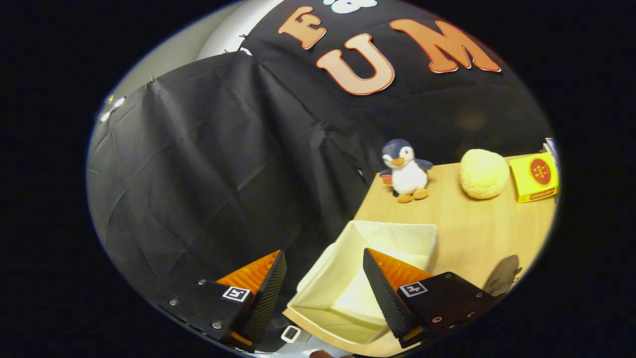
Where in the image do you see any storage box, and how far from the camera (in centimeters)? column 348, row 278, 34.1 centimetres
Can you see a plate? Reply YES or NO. NO
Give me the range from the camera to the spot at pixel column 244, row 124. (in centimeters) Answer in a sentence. The camera is 72.7 centimetres from the spot at pixel column 244, row 124.
